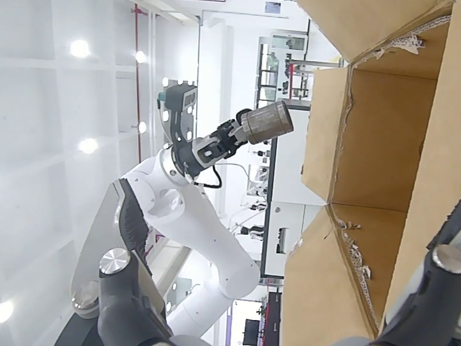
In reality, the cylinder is 5.1 cm wide.
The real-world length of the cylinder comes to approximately 7.4 cm.
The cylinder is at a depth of 46.7 cm.
